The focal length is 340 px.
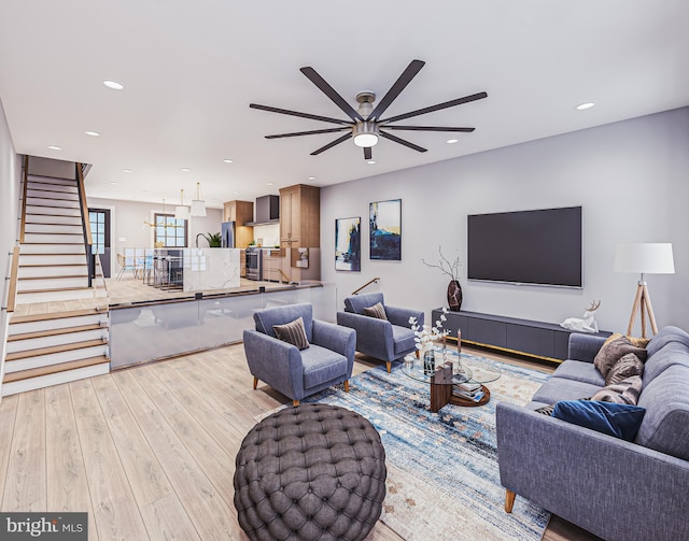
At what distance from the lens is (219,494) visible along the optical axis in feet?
6.68

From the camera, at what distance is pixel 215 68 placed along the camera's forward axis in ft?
8.71

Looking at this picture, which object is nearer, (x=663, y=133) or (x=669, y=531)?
(x=669, y=531)

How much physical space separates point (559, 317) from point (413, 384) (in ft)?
7.24

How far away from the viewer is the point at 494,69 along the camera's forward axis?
2.67 m

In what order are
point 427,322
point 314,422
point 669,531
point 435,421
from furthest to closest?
point 427,322, point 435,421, point 314,422, point 669,531

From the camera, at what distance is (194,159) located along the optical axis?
5332 mm

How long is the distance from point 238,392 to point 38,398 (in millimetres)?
1919

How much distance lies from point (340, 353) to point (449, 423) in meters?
1.20

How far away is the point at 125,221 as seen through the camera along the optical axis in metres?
10.5

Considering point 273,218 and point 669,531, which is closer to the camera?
point 669,531

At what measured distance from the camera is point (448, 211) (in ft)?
17.6

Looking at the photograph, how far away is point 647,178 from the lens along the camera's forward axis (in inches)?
143

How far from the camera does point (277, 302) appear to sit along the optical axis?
5516mm

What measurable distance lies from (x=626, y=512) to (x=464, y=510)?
2.52 ft

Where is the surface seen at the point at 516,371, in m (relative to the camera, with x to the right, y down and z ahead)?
(2.03, 1.19, 3.99)

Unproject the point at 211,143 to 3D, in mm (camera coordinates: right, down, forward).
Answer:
(-1769, -1690, 4500)

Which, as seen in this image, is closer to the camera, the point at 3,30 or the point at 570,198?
the point at 3,30

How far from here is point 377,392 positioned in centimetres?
345

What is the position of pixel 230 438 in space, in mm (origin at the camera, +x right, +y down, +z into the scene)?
(-884, 1307, 2631)

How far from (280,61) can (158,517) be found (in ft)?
10.1

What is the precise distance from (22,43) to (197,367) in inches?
132

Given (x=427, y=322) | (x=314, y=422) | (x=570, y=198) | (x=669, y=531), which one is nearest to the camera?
(x=669, y=531)
